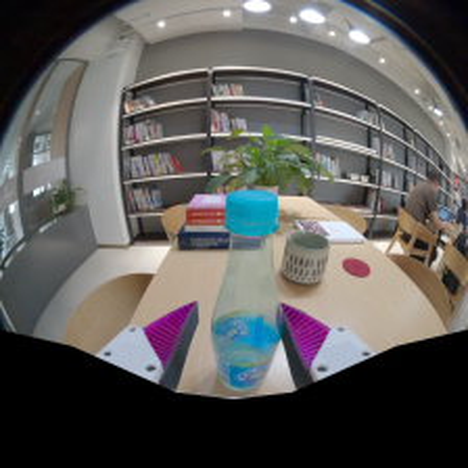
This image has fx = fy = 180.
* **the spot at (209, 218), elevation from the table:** 87 millimetres.
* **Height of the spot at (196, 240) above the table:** 30 millimetres.
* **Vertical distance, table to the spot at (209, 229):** 58 millimetres.
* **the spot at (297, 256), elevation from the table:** 68 millimetres.
